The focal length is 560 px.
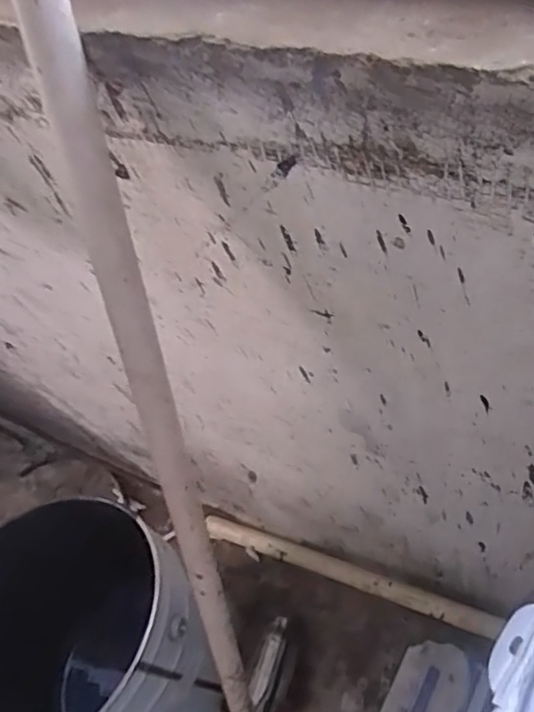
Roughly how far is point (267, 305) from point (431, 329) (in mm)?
136

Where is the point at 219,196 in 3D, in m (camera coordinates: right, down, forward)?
(-0.023, -0.102, 0.362)

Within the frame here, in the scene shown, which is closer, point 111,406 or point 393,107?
point 393,107

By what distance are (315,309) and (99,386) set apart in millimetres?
535

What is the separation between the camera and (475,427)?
43.6 centimetres

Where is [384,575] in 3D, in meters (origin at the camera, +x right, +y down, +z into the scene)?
(0.205, 0.347, 0.918)

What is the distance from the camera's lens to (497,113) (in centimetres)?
21.0

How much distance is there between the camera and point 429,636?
2.999 ft

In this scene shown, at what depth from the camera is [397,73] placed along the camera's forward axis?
0.224 meters

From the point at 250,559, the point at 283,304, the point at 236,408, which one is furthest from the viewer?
the point at 250,559

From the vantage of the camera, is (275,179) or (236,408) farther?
(236,408)

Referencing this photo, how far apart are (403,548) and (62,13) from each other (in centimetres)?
76.3

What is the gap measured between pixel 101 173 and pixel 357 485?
488mm

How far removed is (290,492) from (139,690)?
0.921 feet

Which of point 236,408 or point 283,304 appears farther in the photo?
point 236,408

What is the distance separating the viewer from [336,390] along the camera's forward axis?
512 millimetres

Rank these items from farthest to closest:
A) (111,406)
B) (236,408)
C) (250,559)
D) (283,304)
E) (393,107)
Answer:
(250,559) > (111,406) > (236,408) > (283,304) > (393,107)

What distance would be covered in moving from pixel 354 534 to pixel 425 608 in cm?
15.9

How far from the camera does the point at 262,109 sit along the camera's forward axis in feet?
0.926

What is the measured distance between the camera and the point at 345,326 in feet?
1.356

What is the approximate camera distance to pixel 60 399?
1041mm

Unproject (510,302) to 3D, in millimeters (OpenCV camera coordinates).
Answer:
(144, -32, 299)

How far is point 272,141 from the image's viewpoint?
0.298 m
